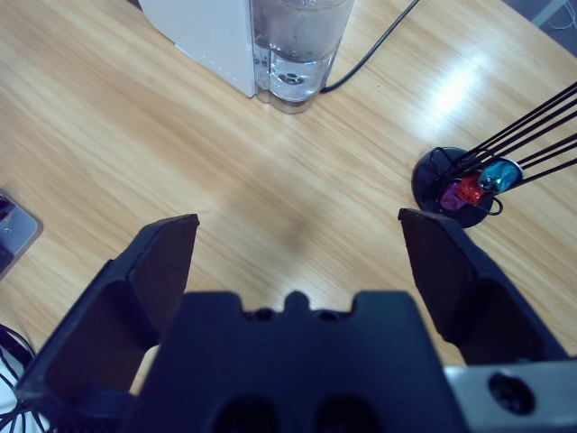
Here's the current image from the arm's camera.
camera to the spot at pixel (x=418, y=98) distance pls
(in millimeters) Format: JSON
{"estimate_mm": 378}
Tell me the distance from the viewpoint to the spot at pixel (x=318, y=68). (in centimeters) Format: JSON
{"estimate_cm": 29}
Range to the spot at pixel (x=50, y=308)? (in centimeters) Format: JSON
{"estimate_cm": 28}
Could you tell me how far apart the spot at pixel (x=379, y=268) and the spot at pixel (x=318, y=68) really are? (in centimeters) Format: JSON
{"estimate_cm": 24}
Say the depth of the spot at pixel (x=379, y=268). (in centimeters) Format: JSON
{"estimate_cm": 33}
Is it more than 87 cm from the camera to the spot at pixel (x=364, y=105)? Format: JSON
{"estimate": false}
